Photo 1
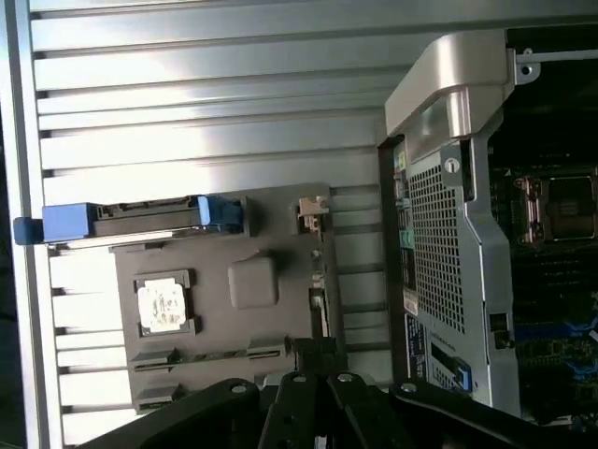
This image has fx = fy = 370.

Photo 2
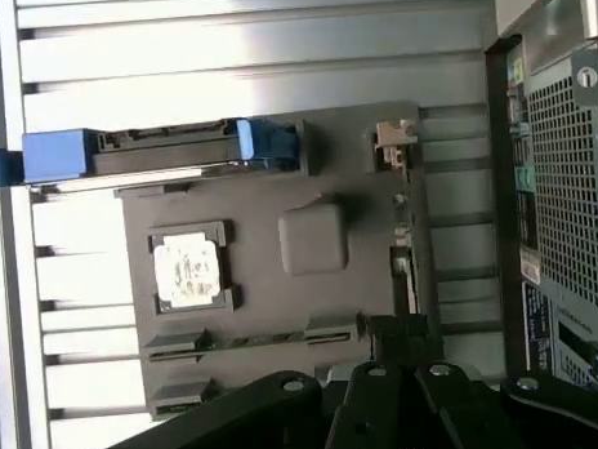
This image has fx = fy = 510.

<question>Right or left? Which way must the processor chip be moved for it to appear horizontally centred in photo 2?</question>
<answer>right</answer>
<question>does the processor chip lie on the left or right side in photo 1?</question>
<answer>left</answer>
